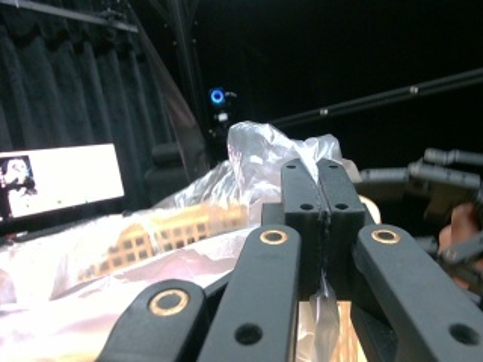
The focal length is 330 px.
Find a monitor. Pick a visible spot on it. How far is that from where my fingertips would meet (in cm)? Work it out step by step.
Where the fingertips would meet: at (311, 202), depth ≈ 11.4 cm
Monitor: at (53, 178), depth ≈ 182.2 cm
Ahead = object depth − fingertip depth = 182.2 − 11.4 = 170.8 cm
Right of the fingertips ≈ -130.0 cm
Down from the fingertips ≈ -2.2 cm
Distance = √(ahead² + right² + down²) = √(170.8² + (-130.0)² + (-2.2)²) = 214.7 cm
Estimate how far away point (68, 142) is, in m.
2.072
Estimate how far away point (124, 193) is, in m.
2.220
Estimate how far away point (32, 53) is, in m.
1.969
